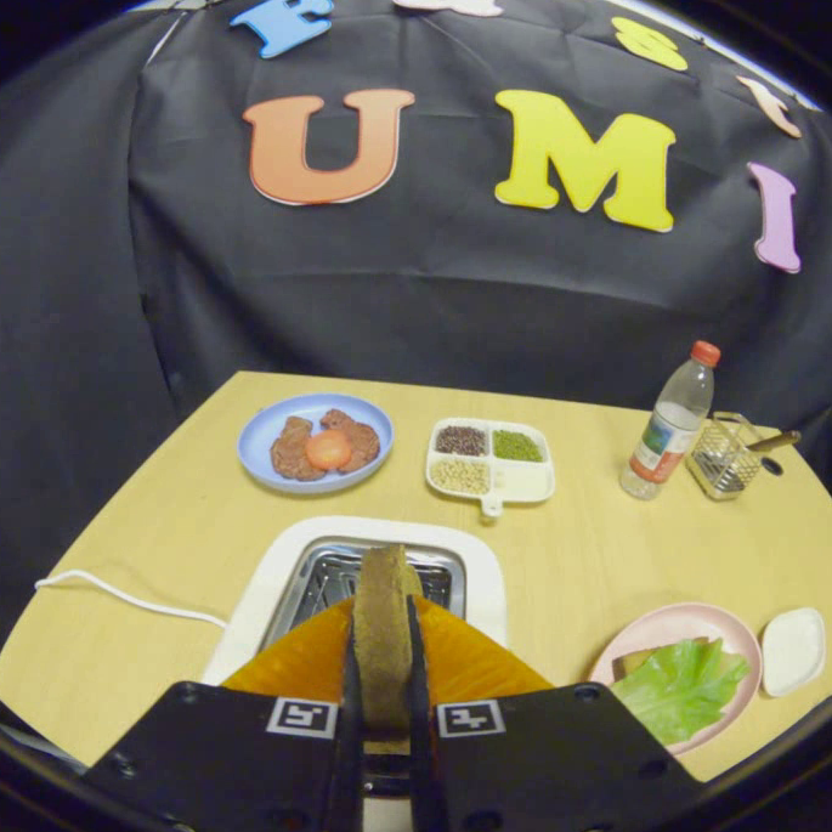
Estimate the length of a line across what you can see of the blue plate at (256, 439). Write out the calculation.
True size ≈ 20.7 cm
Edges: (239, 459), (393, 427)
Size in the image = √((393 - 239)² + (459 - 427)²) = 157 px
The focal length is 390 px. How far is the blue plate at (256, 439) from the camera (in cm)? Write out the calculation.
Depth = focal length · true size / size in the image = 390 · 20.7 / 157 = 51.4 cm
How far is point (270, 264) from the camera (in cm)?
64.4
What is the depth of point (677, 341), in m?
0.647
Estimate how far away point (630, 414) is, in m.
0.626
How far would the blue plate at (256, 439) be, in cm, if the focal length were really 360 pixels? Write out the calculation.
Depth = focal length · true size / size in the image = 360 · 20.7 / 157 = 47.5 cm
